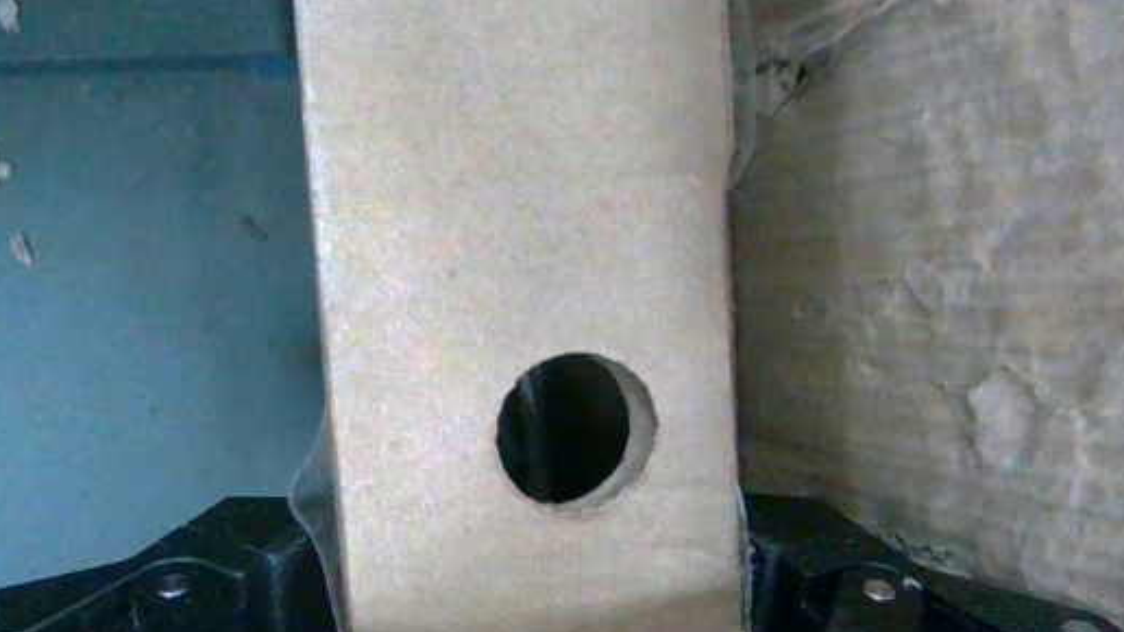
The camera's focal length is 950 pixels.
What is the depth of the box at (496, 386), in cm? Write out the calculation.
Actual size ≈ 5.2 cm
Endpoints: (326, 397), (733, 372)
Size in the image = √((733 − 326)² + (397 − 372)²) = 408 px
Distance from the camera = focal length × actual size ÷ size in the image = 950 × 5.2 ÷ 408 = 12.1 cm
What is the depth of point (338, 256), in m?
0.110
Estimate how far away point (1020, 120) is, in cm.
10.4
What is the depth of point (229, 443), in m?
0.270
